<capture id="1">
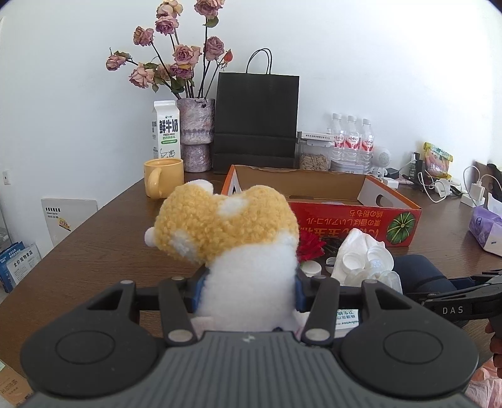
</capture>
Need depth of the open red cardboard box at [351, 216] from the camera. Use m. 0.316
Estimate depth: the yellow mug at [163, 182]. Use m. 0.488
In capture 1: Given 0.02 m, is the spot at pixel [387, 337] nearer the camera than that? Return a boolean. false
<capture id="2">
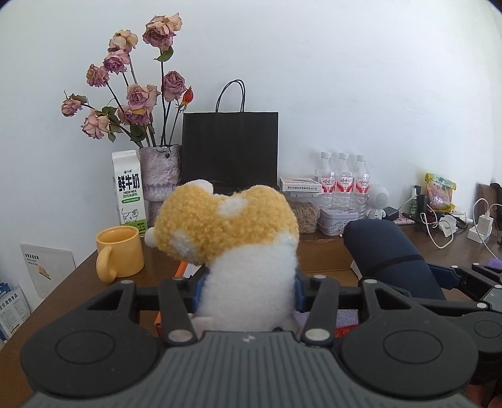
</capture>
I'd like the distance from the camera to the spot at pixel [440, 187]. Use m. 0.712
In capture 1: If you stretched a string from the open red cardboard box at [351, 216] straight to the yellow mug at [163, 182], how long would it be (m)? 0.383
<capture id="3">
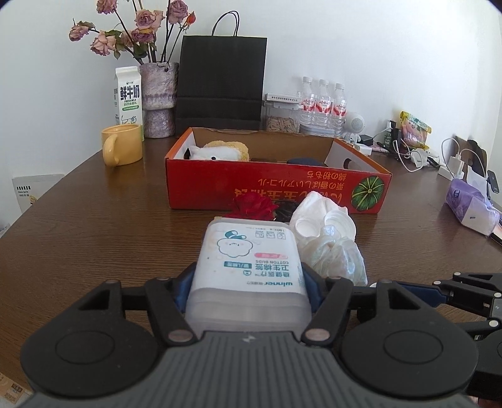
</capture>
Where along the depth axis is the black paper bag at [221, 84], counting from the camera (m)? 0.610
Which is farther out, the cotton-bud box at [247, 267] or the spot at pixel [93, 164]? spot at pixel [93, 164]
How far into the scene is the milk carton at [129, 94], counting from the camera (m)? 0.537
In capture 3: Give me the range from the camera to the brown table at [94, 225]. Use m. 0.260
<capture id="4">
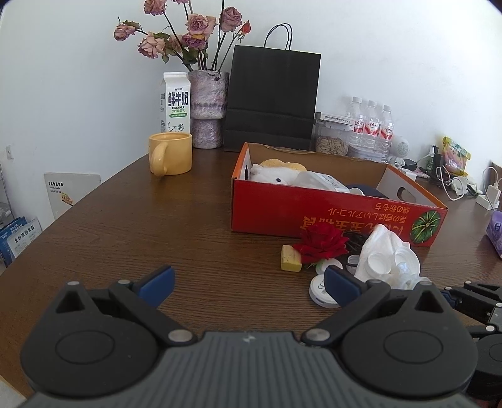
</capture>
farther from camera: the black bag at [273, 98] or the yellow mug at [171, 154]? black bag
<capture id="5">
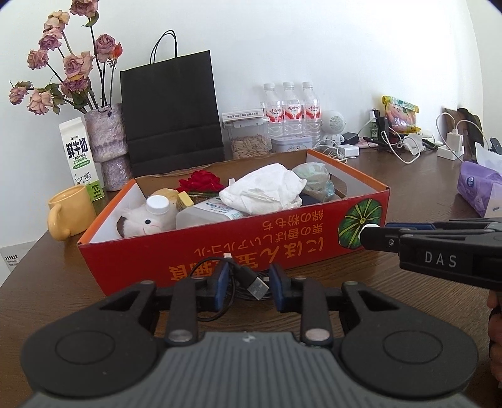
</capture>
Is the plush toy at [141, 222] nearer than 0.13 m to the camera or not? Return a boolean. false
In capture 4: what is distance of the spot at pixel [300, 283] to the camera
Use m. 0.227
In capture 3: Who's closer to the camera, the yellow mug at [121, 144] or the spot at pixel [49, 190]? spot at pixel [49, 190]
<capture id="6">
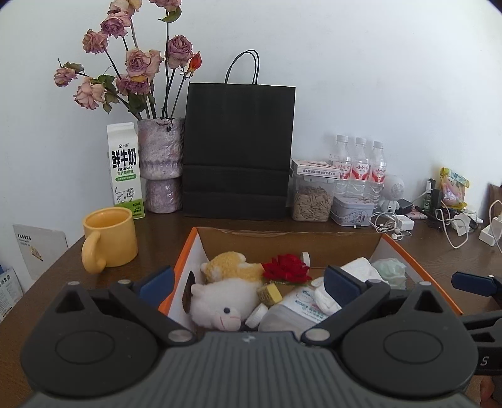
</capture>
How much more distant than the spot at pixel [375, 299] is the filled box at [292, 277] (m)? 0.176
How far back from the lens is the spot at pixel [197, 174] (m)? 0.548
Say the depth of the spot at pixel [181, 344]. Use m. 0.054
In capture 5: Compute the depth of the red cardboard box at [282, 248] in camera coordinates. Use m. 0.220
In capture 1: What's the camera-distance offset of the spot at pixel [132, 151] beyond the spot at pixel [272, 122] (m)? 0.134
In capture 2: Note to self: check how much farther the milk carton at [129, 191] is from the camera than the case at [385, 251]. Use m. 0.380
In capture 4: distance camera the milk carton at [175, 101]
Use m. 0.567
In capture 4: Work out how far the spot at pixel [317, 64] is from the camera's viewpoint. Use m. 0.552
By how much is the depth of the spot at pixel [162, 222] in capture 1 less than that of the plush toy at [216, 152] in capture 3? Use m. 0.213
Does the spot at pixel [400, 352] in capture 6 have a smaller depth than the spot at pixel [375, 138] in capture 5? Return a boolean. true
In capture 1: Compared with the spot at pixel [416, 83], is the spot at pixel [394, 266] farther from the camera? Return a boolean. false
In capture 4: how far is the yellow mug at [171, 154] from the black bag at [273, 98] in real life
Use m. 0.349
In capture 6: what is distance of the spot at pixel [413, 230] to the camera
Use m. 0.567
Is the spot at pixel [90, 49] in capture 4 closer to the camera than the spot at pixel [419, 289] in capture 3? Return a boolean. false
